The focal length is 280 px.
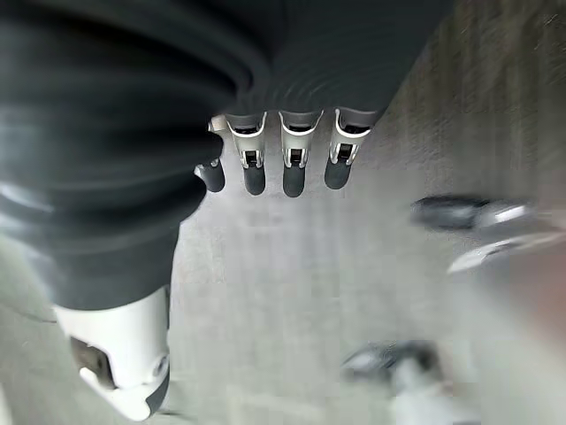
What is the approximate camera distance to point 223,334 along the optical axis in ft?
2.83

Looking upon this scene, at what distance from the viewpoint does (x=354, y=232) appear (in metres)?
0.66

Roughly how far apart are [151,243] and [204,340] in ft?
3.02

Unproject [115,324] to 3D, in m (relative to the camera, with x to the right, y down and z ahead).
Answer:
(-0.037, 0.023, 0.066)

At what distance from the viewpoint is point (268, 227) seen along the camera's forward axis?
74.0 centimetres

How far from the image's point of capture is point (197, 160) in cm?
6.7

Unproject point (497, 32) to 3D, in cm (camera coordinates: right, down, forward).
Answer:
(42.0, -36.3, 50.8)

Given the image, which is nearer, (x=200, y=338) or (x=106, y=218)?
(x=106, y=218)

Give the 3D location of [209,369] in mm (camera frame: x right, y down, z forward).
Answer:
(-197, 457, 910)

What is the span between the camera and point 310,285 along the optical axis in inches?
28.70

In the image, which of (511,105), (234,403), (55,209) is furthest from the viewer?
(234,403)

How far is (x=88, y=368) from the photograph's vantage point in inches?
2.79

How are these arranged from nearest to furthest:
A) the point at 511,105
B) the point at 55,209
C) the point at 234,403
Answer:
the point at 55,209
the point at 511,105
the point at 234,403

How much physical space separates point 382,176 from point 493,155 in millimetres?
204

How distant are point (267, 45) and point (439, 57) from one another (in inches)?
25.89

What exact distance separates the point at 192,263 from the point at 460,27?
0.84 m

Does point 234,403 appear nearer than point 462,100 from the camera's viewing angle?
No

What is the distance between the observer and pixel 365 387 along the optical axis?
730 millimetres

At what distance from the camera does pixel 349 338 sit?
0.72 meters

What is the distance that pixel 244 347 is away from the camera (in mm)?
844

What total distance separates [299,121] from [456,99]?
581 mm

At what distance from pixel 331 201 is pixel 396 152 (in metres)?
0.17

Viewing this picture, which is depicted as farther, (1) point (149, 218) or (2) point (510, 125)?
(2) point (510, 125)
